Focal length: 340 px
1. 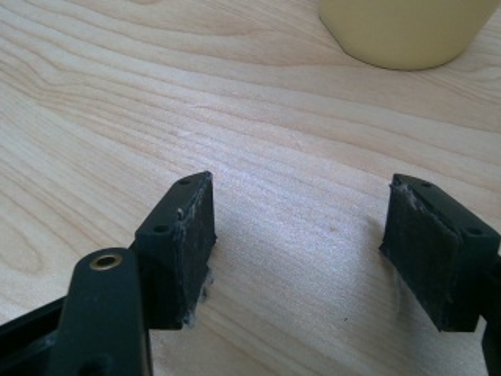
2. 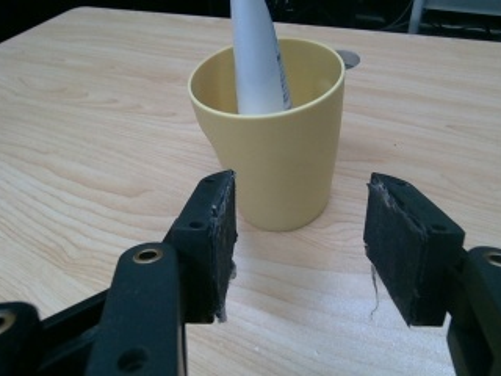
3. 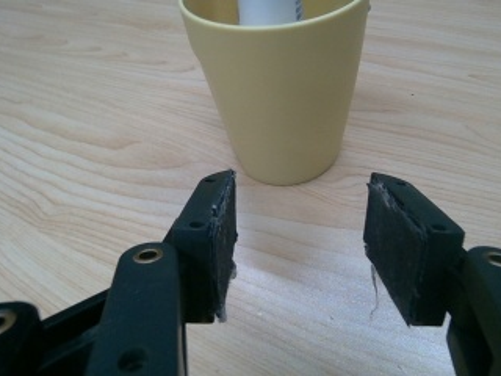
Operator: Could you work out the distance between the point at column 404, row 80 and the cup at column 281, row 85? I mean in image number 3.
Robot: 16.0 cm
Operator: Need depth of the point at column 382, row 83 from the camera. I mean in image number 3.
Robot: 25.7 cm
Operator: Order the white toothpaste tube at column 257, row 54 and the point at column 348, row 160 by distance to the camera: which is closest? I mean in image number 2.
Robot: the white toothpaste tube at column 257, row 54
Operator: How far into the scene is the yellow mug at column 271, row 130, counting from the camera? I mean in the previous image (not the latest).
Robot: 16.1 cm
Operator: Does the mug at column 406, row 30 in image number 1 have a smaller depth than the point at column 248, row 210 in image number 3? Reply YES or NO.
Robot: YES
